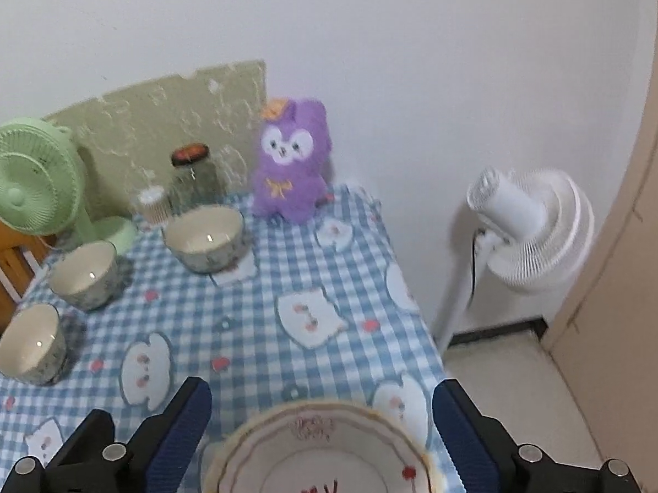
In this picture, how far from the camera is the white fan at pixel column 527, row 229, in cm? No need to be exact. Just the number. 58
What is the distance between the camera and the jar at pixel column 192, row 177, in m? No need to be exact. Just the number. 0.54
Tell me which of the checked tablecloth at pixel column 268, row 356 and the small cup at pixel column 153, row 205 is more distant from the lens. small cup
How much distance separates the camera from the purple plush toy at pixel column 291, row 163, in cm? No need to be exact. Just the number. 54
